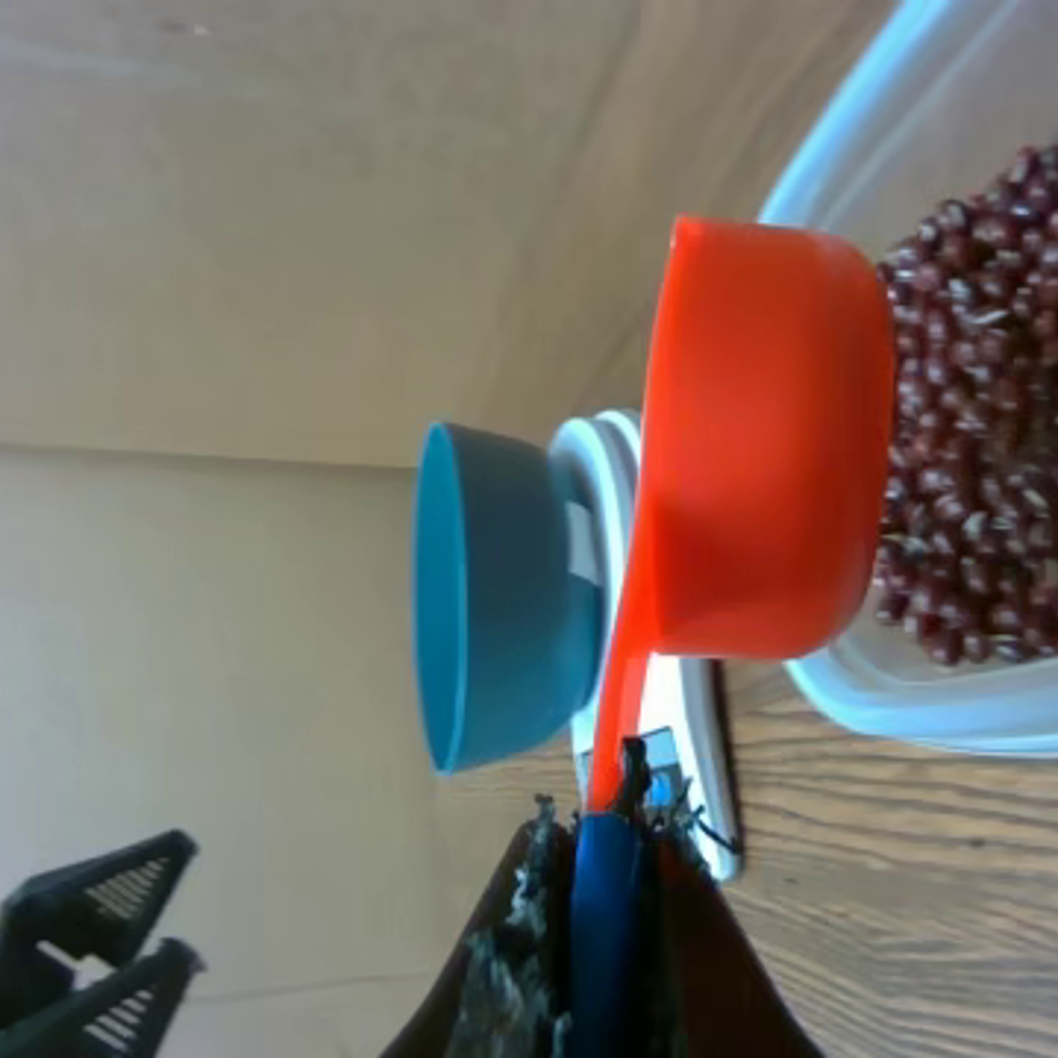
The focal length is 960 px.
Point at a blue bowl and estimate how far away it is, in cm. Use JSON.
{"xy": [506, 612], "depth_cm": 38.6}
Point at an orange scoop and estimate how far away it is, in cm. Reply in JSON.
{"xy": [768, 357], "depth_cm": 11.5}
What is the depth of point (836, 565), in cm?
11.9
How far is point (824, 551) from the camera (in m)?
0.118
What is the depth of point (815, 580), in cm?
11.9
